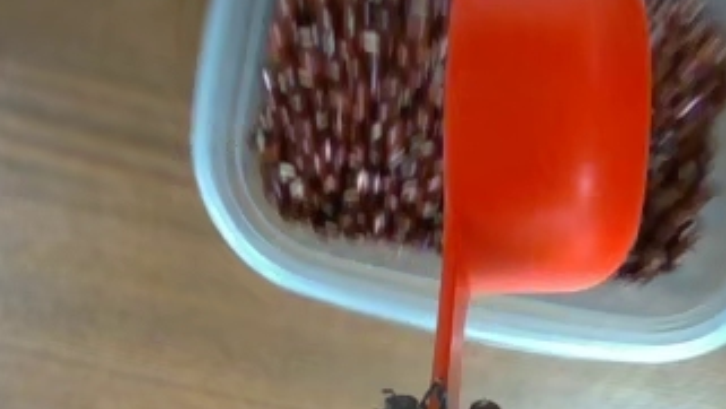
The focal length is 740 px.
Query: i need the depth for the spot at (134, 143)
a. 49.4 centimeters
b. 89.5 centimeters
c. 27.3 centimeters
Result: c
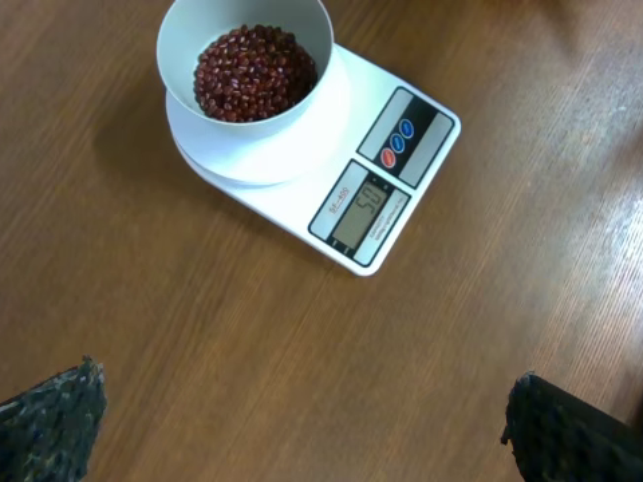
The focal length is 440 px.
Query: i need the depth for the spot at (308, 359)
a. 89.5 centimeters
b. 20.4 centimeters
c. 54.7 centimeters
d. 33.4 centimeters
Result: d
